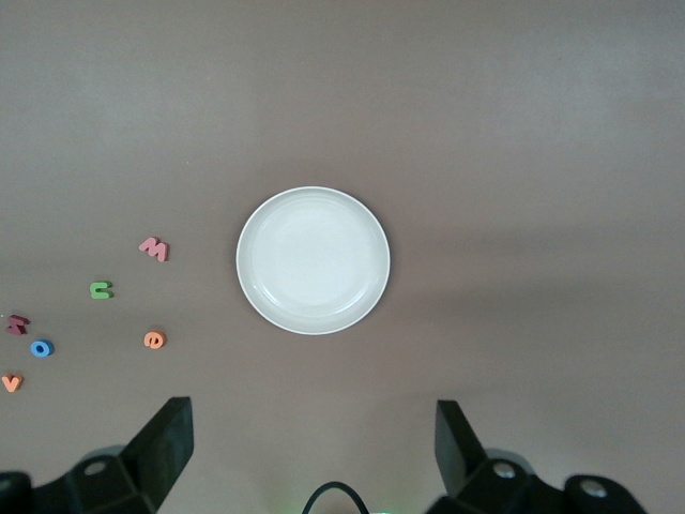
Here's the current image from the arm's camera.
Is the beige plate at 313,260 sitting left or right of the fingertips? left
In the end effector frame, what up/down move lines me up with the beige plate at 313,260, in cm? Digits only. Use signs: + is up. 1.1
From this vantage point, how far off is the beige plate at 313,260, in cm? Digits only. 55.5
